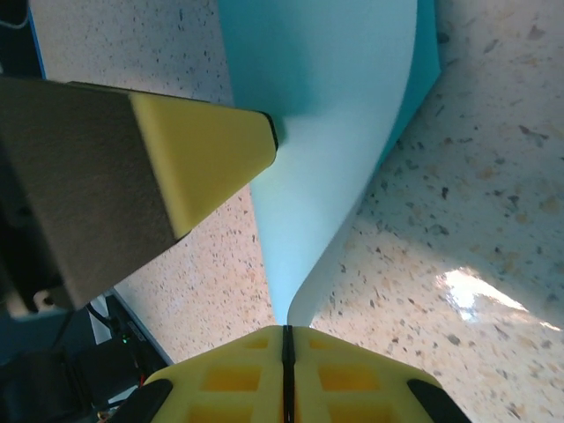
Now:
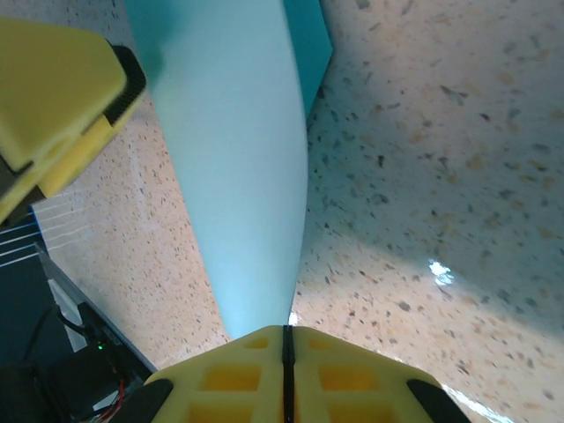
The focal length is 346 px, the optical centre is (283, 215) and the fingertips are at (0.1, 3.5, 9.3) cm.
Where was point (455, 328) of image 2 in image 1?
[508, 369]
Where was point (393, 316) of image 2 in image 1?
[440, 348]
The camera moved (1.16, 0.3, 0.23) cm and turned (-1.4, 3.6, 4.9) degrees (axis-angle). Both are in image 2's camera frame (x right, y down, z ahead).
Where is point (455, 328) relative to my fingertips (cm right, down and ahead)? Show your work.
Same point in image 1: (508, 369)
Lens distortion: small, but the point shifts too little to triangulate reliably
Depth by eye ≈ 10.2 cm
Right of the camera = (x − centre x) × depth ÷ focal length = (455 − 283) × 10.2 ÷ 346 = 5.1 cm
Down from the camera = (y − centre y) × depth ÷ focal length = (328 − 215) × 10.2 ÷ 346 = 3.3 cm
From the fingertips = (right, down, depth) − fingertips = (5.1, 3.3, 10.2) − (0.1, 3.5, 9.3) = (5.0, -0.2, 0.9) cm
Between the fingers? maybe
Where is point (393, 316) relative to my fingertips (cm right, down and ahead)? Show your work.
Same point in image 1: (440, 348)
Lens distortion: small
With the camera's turn undone = (440, 348) rotated by (1.4, -3.6, -4.9) degrees = (423, 323)
Parallax in x = 423 − 393 = 30 px
Pixels from centre = 423 − 283 = 140 px
Depth = (focal length × move right − pixels from centre × move ahead) ÷ parallax = (346 × 1.16 − 140 × 0.23) ÷ 30 = (401.36 − 32.2) ÷ 30 = 369.16 ÷ 30 = 12.3 cm
Right of the camera = (x − centre x) × depth ÷ focal length = (393 − 283) × 12.3 ÷ 346 = 3.9 cm
Down from the camera = (y − centre y) × depth ÷ focal length = (316 − 215) × 12.3 ÷ 346 = 3.6 cm
From the fingertips = (right, down, depth) − fingertips = (3.9, 3.6, 12.3) − (0.1, 3.5, 9.3) = (3.8, 0.1, 3.0) cm
Between the fingers? no
